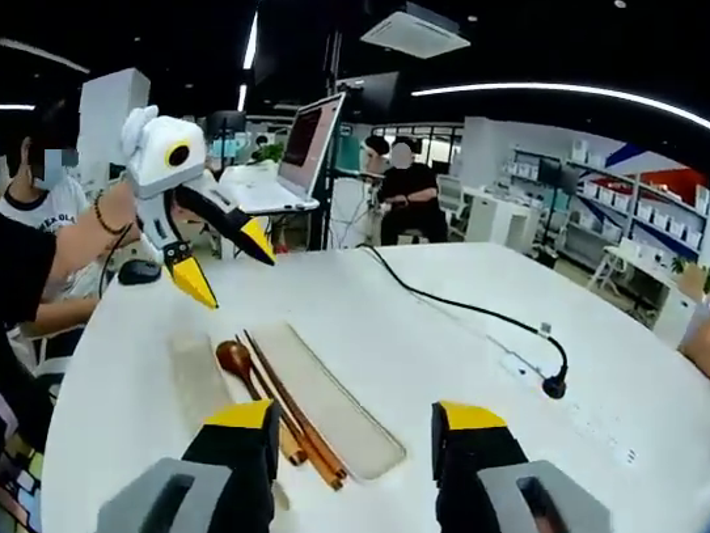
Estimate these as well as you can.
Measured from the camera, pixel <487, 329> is 0.403 m away.
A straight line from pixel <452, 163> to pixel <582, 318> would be 5.736 m long.
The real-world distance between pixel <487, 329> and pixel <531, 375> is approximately 0.116 m.
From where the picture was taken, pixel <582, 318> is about 0.460 m away.
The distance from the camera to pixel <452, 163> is 5.433 m.
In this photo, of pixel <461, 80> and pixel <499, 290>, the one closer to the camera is pixel <499, 290>.
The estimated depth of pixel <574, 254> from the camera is 3.456 m.
